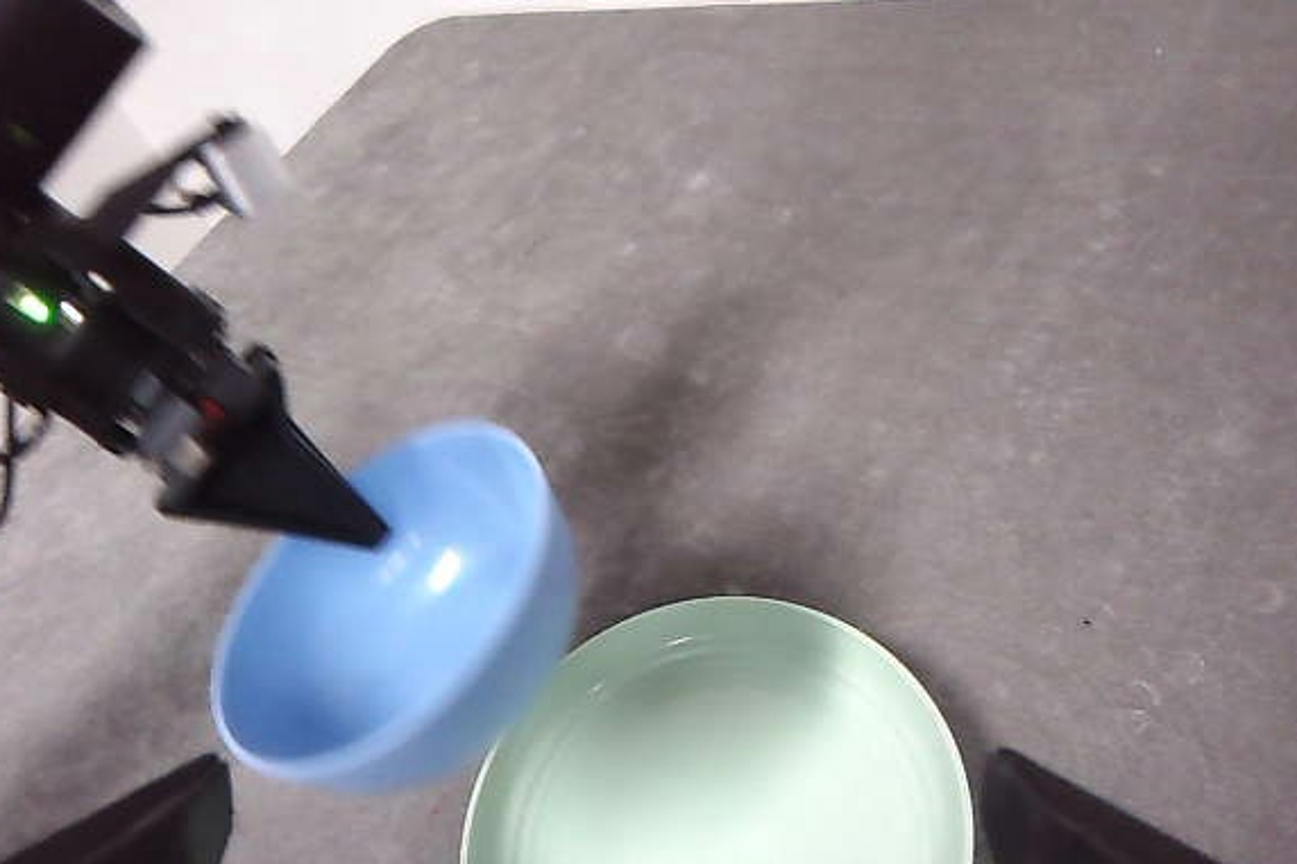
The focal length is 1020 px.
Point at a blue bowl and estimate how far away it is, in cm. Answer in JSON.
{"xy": [373, 667], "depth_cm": 41.5}
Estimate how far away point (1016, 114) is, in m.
0.607
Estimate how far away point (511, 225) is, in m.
0.724
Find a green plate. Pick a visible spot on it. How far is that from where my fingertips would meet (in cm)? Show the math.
Where the fingertips would meet: at (613, 784), depth ≈ 12.3 cm
Green plate: at (715, 846), depth ≈ 40.2 cm
Forward = object depth - fingertip depth = 40.2 - 12.3 = 27.9 cm
Right of the fingertips ≈ 4.2 cm
Down from the fingertips ≈ 9.2 cm
Straight-line distance = √(forward² + right² + down²) = √(27.9² + 4.2² + 9.2²) = 29.7 cm
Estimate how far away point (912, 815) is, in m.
0.384
